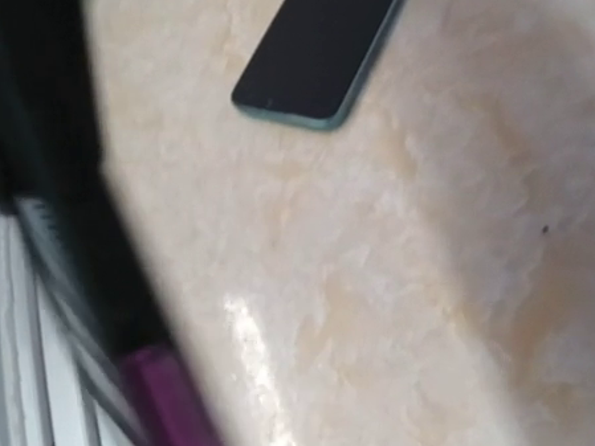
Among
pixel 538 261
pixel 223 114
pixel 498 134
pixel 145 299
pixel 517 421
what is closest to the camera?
pixel 145 299

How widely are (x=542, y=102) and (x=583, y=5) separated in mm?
66

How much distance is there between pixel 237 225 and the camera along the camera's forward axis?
1.163ft

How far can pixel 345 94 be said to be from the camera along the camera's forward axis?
354mm

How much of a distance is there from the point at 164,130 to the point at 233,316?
136 mm

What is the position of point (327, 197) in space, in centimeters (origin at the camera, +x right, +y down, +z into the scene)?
(1.5, -1.3, 34.1)

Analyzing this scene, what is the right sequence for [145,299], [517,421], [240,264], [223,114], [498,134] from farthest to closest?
[223,114], [240,264], [498,134], [517,421], [145,299]

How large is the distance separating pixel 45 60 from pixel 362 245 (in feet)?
0.777

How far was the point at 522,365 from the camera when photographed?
270 mm

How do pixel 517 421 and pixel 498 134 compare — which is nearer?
pixel 517 421

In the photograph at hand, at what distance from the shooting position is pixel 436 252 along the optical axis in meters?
0.306

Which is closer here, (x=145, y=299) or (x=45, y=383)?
(x=145, y=299)

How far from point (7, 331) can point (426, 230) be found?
25.1 cm

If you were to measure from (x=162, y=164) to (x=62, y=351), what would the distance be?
122 mm

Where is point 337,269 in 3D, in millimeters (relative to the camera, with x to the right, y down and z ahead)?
(19, 22, 322)

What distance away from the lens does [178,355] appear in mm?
82

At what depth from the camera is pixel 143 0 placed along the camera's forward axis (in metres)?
0.473

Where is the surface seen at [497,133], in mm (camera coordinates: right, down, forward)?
(97, -44, 321)

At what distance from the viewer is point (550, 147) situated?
1.008 ft

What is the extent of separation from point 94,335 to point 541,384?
228 mm

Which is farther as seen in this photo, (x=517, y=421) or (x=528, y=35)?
(x=528, y=35)

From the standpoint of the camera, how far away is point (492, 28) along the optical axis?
1.145 feet

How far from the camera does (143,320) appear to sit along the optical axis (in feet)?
0.270
